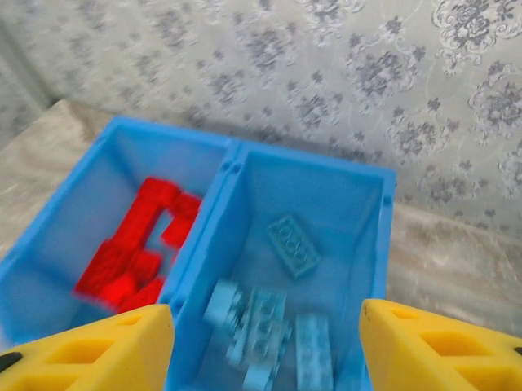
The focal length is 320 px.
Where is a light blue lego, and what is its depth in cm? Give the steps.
Location: (294, 244)
Opposite edges: (278, 220), (308, 270)
Size in pixels = √((308 − 278)² + (270 − 220)²) = 58 px
Actual size ≈ 6.8 cm
Depth = focal length × actual size / size in pixels = 320 × 6.8 / 58 = 37.5 cm
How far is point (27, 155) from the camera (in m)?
0.48
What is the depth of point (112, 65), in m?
0.45
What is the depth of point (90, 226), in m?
0.34
